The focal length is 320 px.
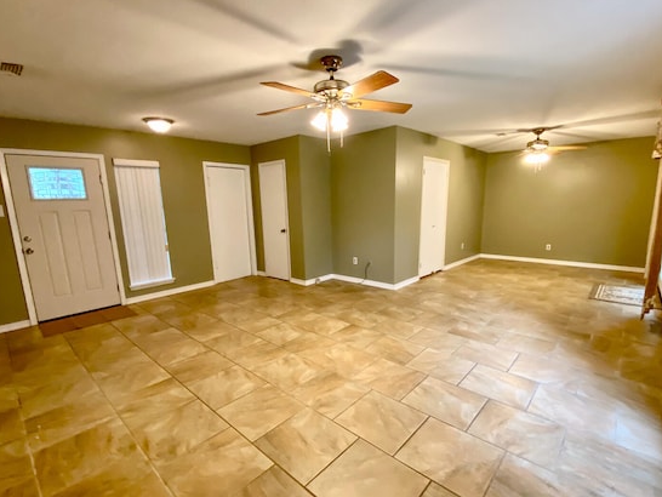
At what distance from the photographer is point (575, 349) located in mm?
2867

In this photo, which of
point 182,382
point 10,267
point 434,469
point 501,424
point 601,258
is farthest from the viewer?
point 601,258

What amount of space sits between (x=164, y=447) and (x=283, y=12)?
259cm

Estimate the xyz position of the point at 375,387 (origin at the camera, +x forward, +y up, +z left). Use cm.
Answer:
(236, -106, -34)

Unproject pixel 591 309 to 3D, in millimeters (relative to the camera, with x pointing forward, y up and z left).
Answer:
(3874, -767, -3222)

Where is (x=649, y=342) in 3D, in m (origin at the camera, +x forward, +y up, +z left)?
(2.97, -0.91, -3.05)

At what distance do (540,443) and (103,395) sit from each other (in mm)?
2978

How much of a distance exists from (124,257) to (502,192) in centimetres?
725

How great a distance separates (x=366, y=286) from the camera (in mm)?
5112

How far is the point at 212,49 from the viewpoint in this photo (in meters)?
2.23

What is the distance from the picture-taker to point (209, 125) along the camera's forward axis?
13.9 feet

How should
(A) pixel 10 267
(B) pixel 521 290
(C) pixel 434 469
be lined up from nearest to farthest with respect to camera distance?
(C) pixel 434 469 → (A) pixel 10 267 → (B) pixel 521 290

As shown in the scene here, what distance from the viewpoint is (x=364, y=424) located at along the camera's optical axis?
6.46 feet

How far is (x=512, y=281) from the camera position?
17.3 ft

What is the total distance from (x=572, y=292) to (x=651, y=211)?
8.33 feet

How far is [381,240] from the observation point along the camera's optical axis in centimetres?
493

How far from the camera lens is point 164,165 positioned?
15.7 feet

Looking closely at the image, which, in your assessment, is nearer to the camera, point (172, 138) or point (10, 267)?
point (10, 267)

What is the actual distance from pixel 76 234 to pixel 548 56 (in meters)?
5.27

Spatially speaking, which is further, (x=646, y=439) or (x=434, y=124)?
(x=434, y=124)

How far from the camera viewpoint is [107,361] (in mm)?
2866

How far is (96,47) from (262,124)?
7.17 ft

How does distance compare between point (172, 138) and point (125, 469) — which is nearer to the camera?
point (125, 469)
